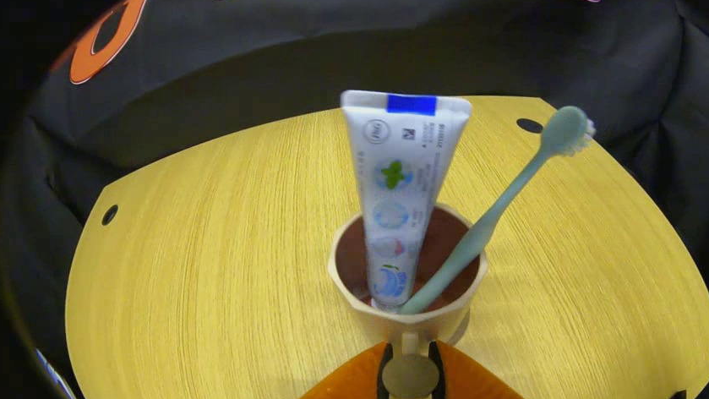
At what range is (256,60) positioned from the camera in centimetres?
36.8

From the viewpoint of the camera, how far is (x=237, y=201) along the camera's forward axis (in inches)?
12.96

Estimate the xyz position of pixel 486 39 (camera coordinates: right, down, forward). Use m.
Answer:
(0.218, -0.361, 0.384)

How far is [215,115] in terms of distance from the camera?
1.418ft

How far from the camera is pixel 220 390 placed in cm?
16.5

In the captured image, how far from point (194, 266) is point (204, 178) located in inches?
7.00

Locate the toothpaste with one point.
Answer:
(400, 181)

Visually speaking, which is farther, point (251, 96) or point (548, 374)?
point (251, 96)

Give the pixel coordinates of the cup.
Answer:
(380, 325)

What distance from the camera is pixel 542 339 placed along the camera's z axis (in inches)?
5.95

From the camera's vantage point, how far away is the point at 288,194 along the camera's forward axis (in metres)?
0.318

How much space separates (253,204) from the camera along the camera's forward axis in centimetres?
31.8

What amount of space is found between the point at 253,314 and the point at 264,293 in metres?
0.025

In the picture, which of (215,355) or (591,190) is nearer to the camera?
(215,355)

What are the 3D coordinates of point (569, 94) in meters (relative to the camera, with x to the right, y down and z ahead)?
(0.454, -0.303, 0.427)

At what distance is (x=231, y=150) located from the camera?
42.7 cm

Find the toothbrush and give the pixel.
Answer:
[494, 210]

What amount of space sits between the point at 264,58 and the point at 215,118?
0.153 meters

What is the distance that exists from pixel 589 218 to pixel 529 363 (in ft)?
0.687
